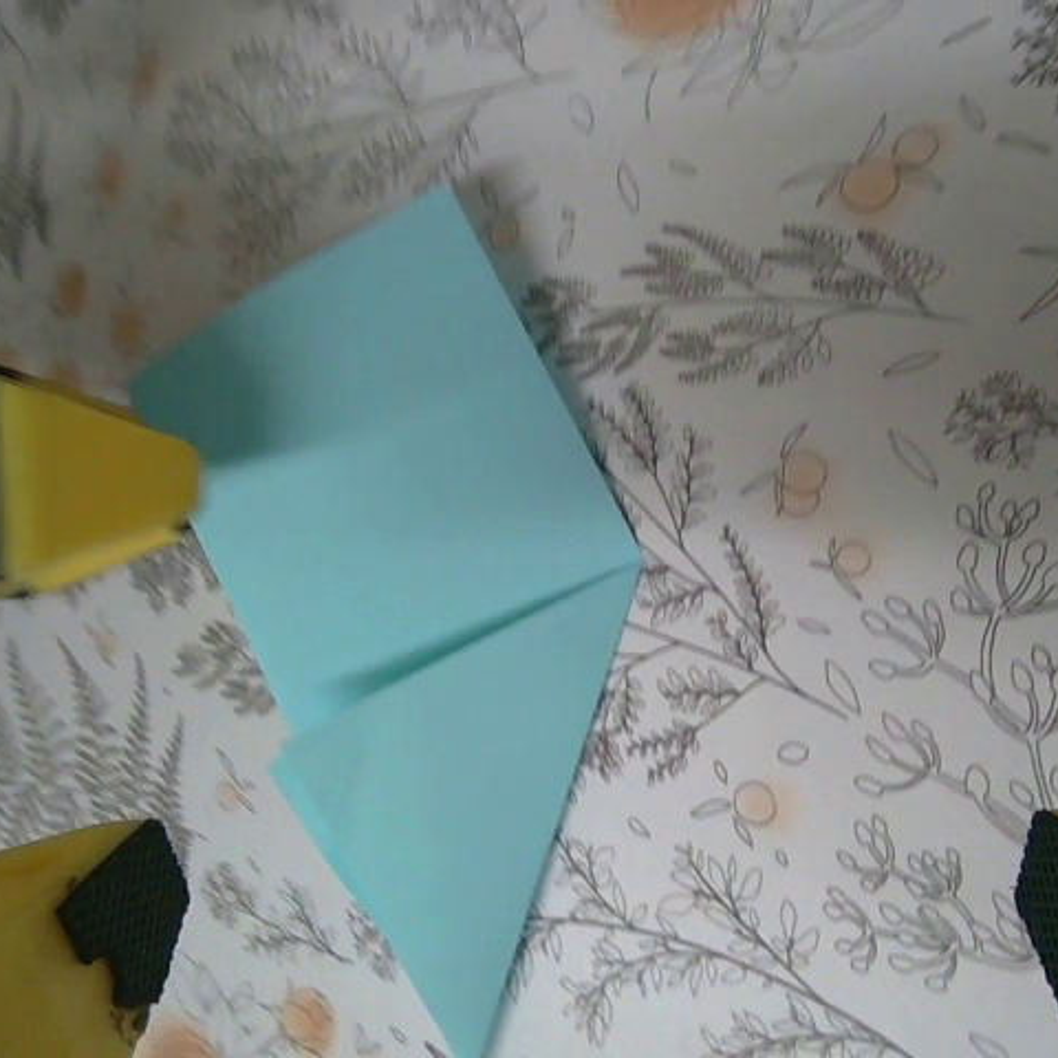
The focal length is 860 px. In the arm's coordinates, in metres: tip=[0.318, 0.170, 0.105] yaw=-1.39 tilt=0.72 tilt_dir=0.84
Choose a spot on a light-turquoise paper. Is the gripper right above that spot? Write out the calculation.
Light-turquoise paper: at (417, 538)
Going straight down, the gripper lands at: (814, 745)
Offset right in the picture: about -0.087 m
Offset up in the picture: about 0.046 m
Picture right, in the arm's axes = (cos(yaw), sin(yaw)) = (cos(-1.39), sin(-1.39)) = (0.180, -0.984)
Picture up, in the arm's axes = (-sin(yaw), cos(yaw)) = (0.984, 0.180)
Move = offset right * picture right + offset up * picture up = -0.087 * (0.180, -0.984) + 0.046 * (0.984, 0.180) = (0.030, 0.094) m
Target = tip + move = (0.318, 0.170) + (0.030, 0.094) = (0.348, 0.264) m
Distance to move = sqrt(0.030^2 + 0.094^2) = 0.099 m
Lined up (within 0.02 m)? 0.099 >= 0.02, so no
